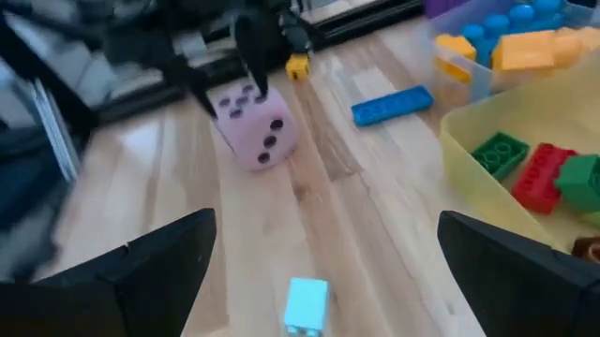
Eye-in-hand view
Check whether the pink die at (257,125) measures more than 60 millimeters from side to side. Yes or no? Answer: yes
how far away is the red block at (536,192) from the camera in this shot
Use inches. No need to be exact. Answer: around 10 inches
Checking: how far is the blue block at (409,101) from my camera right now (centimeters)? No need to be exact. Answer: around 38 centimeters
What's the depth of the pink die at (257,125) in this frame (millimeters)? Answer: around 337 millimeters
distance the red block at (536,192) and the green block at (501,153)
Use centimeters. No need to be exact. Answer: around 5 centimeters
